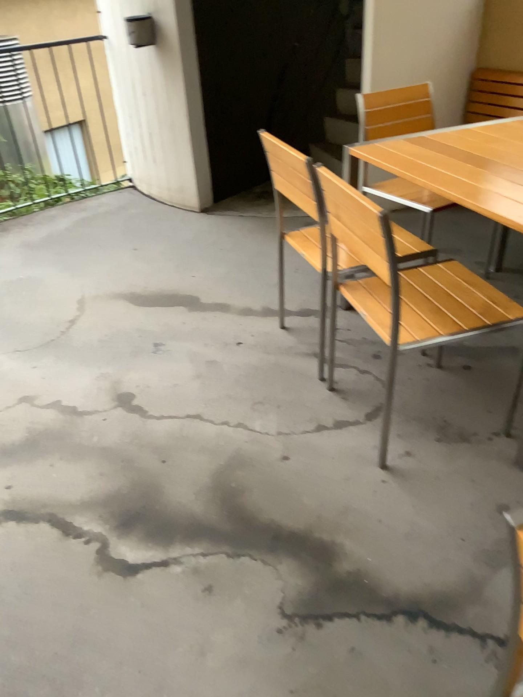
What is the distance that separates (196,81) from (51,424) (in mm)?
2427

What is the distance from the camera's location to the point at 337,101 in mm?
4461

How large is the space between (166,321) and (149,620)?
1.50 metres

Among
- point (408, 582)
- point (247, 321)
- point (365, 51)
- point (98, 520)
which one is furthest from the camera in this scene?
point (365, 51)

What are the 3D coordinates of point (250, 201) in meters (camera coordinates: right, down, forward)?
(-0.07, -0.98, 4.05)

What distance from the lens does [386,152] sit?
2207 millimetres

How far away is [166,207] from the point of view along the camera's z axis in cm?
405

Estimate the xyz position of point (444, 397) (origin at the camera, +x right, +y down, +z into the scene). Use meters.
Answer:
(0.67, 0.21, 2.10)

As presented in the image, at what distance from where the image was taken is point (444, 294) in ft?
6.10

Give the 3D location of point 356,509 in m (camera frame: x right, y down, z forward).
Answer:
(0.28, 0.49, 1.70)

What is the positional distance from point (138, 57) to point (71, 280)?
168cm

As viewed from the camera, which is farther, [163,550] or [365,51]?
[365,51]

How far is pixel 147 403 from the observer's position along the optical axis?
2174 mm

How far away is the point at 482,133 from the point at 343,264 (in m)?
0.97

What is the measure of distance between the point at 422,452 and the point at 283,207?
1.19 meters

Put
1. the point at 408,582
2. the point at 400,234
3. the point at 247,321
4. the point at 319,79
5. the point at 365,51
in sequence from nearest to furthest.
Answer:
the point at 408,582 → the point at 400,234 → the point at 247,321 → the point at 365,51 → the point at 319,79

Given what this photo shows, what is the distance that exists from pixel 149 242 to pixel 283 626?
2.56 m

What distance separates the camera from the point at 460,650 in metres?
1.34

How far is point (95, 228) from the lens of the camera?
3730 millimetres

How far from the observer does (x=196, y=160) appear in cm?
372

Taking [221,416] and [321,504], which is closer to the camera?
[321,504]

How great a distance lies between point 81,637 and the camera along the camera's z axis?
4.60 feet

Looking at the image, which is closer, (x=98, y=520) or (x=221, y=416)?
(x=98, y=520)
